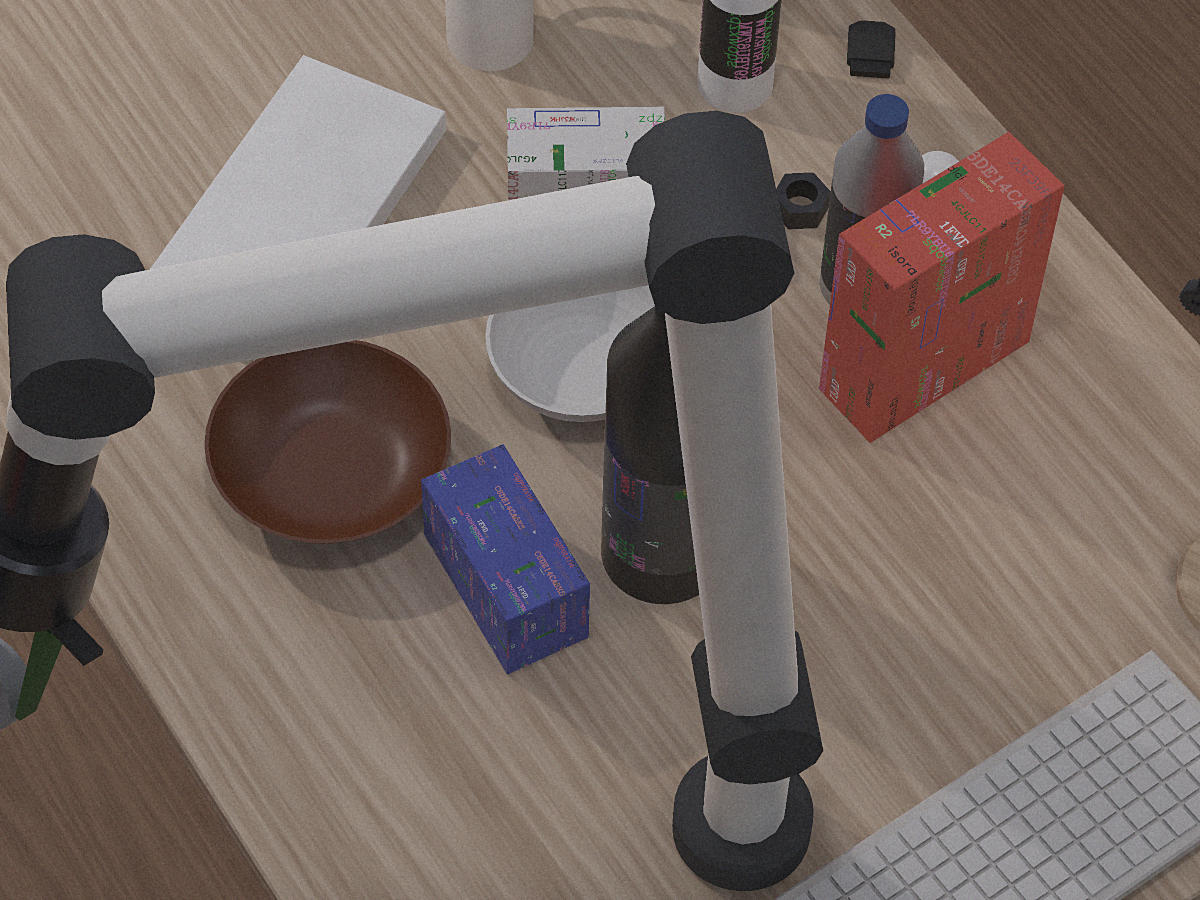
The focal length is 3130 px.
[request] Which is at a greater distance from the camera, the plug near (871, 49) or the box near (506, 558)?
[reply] The plug is more distant.
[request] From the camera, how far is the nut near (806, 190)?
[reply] Roughly 2.40 m.
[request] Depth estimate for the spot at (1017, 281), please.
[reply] That's 2.25 m.
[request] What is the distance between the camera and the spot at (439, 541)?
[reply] Somewhere near 2.20 m.
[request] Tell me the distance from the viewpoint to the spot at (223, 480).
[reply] Depth: 2.22 m.
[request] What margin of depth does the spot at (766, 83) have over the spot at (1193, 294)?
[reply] Roughly 0.43 m.
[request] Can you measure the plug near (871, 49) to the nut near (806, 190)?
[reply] Looks like 0.15 m.
